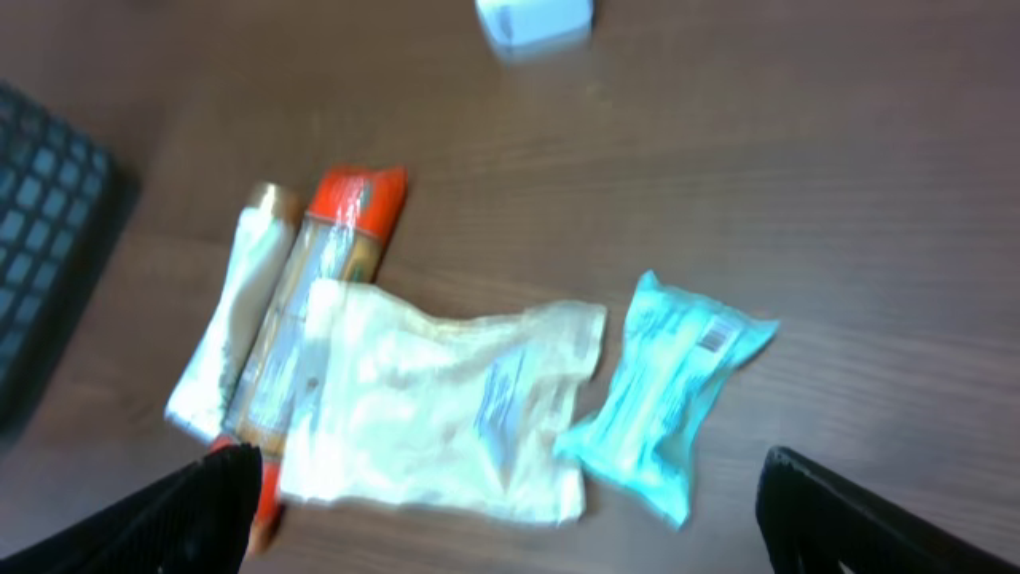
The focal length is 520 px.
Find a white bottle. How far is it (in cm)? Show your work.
Pixel: (533, 26)
Endpoints: (483, 30), (590, 30)
Size in pixels = 590 − 483 = 107 px
Actual size ≈ 9.0 cm
Distance = focal length × actual size ÷ size in pixels = 520 × 9.0 ÷ 107 = 43.7 cm
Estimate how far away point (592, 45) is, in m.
0.426
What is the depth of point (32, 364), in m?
0.551
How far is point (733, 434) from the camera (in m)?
0.295
